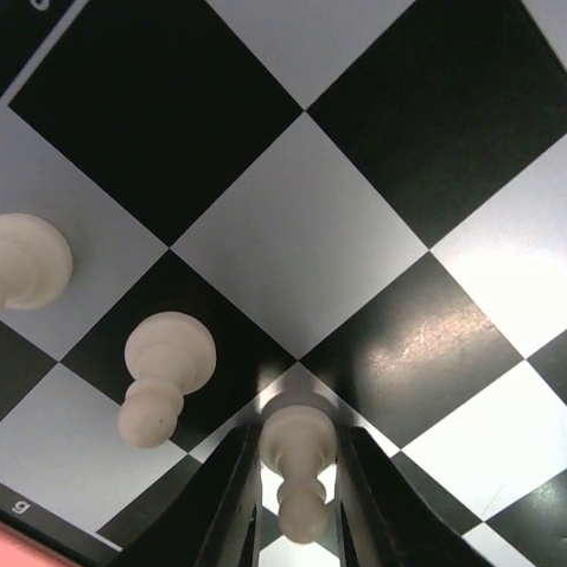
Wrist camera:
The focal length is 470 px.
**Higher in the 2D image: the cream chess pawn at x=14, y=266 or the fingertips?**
The cream chess pawn at x=14, y=266 is higher in the 2D image.

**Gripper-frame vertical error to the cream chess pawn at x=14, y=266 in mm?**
It's 46 mm up.

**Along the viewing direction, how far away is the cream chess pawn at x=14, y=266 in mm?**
Around 67 mm.

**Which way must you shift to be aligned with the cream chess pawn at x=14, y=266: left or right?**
From what I can see, left.

